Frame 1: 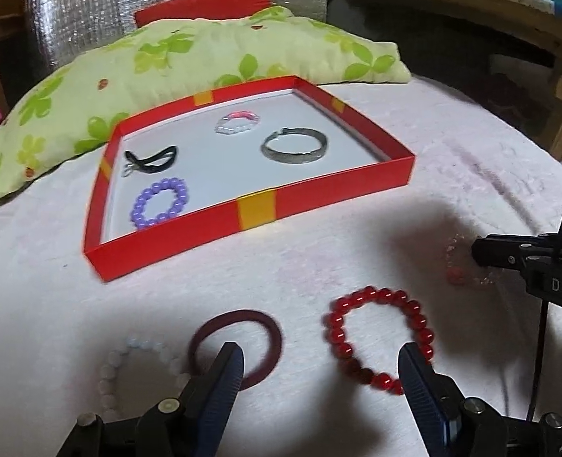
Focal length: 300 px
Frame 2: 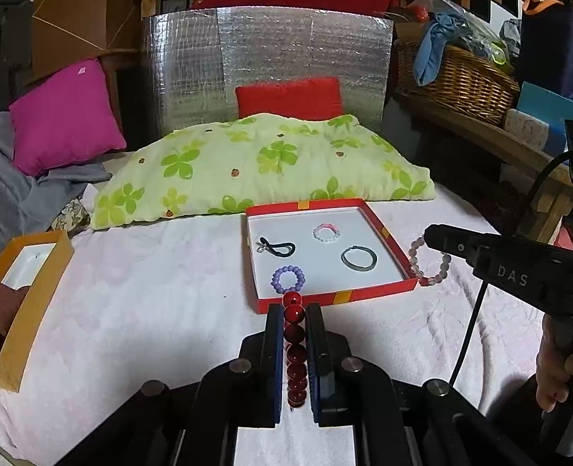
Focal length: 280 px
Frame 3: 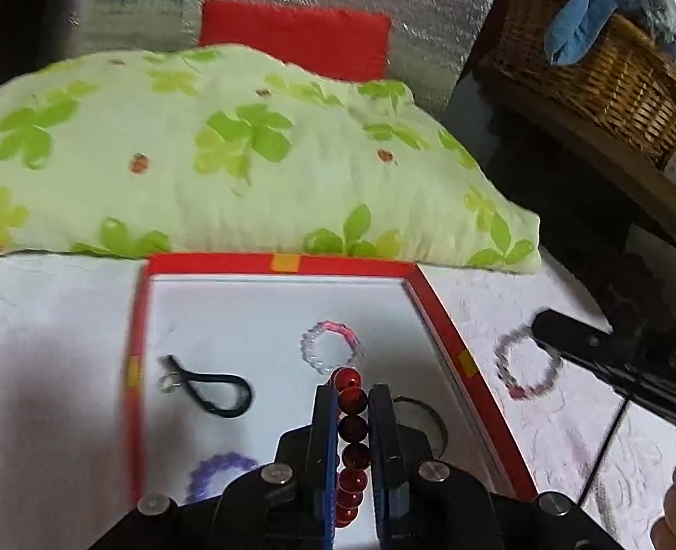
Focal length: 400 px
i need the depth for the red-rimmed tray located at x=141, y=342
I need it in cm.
26.2cm
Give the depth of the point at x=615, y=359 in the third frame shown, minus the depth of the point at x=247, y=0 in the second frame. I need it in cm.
-65.1cm
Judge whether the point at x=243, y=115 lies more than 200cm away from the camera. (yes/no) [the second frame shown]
No
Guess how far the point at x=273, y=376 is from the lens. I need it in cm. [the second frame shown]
7.4cm
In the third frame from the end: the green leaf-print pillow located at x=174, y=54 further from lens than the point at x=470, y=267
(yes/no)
Yes
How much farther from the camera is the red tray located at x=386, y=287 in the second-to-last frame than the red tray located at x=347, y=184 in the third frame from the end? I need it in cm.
19.6cm
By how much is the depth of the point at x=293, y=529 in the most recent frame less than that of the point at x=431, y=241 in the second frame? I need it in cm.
13.7cm
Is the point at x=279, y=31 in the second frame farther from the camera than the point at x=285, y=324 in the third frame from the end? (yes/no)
Yes
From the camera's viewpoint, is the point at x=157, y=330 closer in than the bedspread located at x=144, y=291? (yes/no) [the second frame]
Yes
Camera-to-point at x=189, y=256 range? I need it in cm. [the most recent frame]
33.0cm
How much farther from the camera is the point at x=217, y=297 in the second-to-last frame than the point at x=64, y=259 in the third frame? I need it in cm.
10.7cm
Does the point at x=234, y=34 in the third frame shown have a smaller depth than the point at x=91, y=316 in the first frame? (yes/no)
No
